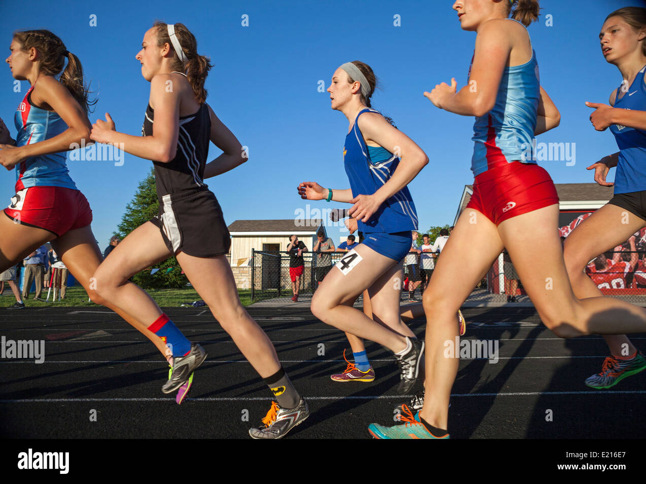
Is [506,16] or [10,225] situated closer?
[506,16]

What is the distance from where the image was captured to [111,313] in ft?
34.0

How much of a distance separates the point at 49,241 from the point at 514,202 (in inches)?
116

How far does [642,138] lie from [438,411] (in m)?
2.44

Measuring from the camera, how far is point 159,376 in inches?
160

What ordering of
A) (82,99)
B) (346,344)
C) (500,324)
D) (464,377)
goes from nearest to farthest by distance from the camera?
1. (82,99)
2. (464,377)
3. (346,344)
4. (500,324)

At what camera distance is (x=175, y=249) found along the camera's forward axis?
7.89 feet

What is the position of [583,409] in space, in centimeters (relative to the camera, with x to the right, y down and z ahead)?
(173, 112, 295)

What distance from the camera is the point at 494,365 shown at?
4.55 meters

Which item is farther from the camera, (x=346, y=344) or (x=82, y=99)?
(x=346, y=344)

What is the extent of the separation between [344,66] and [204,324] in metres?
6.04

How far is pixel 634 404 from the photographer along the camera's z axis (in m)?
3.04

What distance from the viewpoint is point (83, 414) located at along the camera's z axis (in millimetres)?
2880

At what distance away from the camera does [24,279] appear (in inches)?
594

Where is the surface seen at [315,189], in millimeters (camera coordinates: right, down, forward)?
(-57, -426, 3568)

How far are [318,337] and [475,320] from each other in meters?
3.66

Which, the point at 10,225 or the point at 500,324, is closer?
the point at 10,225

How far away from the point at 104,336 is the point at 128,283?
4.61 meters

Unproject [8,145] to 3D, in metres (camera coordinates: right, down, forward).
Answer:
(-2.19, -0.67, 3.09)

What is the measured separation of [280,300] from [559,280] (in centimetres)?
1265

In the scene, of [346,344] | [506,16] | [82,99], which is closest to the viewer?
[506,16]

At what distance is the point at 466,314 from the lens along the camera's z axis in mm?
9938
